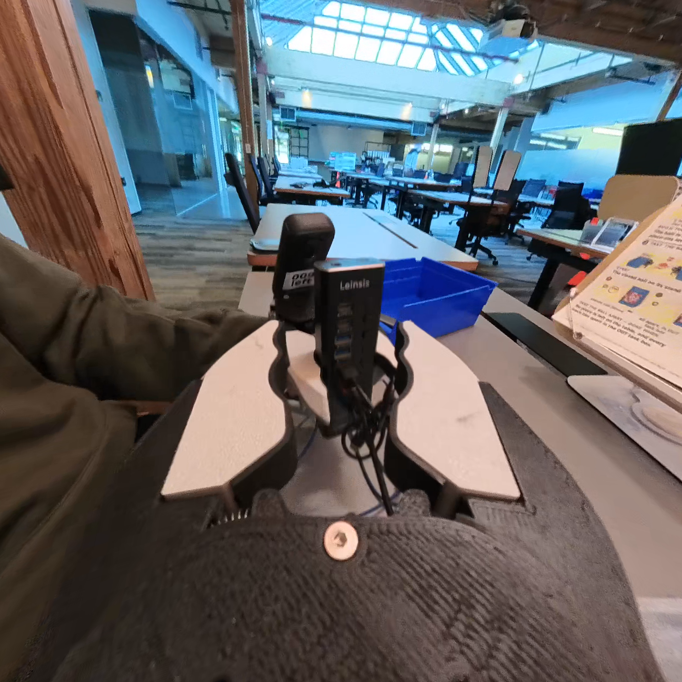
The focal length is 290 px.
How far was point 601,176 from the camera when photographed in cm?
488.4

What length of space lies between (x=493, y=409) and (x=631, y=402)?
0.570 meters

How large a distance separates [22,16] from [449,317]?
939 millimetres

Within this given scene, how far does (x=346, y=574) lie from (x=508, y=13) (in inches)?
244.38

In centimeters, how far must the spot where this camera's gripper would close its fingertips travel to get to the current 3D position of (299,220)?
13.4

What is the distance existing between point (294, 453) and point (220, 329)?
305 millimetres

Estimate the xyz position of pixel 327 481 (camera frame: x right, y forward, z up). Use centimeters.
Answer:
(-1.5, 30.7, -15.1)

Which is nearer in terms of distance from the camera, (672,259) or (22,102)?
(672,259)

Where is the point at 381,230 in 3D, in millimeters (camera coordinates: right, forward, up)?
(186, 1318, 508)

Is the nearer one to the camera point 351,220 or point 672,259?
point 672,259

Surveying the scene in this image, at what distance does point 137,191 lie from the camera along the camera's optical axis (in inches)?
191.10

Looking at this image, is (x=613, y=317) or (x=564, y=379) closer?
(x=613, y=317)

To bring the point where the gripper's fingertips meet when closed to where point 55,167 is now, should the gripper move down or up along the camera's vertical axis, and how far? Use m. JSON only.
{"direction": "up", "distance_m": 0.364}

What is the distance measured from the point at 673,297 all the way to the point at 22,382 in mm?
706

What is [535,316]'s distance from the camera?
2.390ft

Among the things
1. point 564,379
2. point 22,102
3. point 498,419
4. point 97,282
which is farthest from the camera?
point 97,282

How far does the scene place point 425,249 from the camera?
41.35 inches

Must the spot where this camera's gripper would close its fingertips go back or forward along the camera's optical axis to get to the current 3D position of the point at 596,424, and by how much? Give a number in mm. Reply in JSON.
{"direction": "forward", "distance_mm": 271}

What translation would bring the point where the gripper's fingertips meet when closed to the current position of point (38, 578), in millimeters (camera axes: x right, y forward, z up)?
(-226, 69, -185)

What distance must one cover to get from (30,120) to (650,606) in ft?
3.477

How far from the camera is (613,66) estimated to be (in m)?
4.971

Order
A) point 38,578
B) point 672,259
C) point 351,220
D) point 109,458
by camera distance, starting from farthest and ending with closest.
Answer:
point 351,220
point 672,259
point 109,458
point 38,578

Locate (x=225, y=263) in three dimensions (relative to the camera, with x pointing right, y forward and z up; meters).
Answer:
(-1.230, 3.043, 0.822)

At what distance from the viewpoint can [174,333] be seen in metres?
0.342

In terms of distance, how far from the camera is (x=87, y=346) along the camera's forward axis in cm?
32.1

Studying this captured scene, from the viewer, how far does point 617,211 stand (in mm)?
1597

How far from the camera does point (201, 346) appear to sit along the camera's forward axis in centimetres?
34.3
